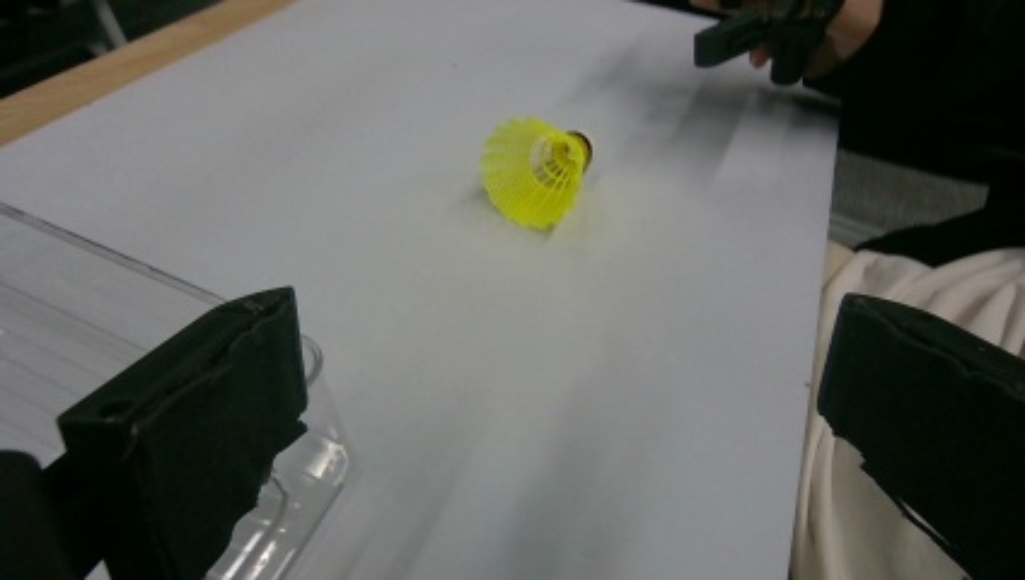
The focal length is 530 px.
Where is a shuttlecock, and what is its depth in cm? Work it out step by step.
Position in the image: (537, 172)
Endpoints: (482, 157), (579, 189)
Apparent size = √((579 - 482)² + (189 - 157)²) = 102 px
Actual size ≈ 6.1 cm
Depth = focal length × actual size / apparent size = 530 × 6.1 / 102 = 31.7 cm
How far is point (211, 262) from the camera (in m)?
0.29
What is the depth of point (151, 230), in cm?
29.8
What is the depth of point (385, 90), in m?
0.41
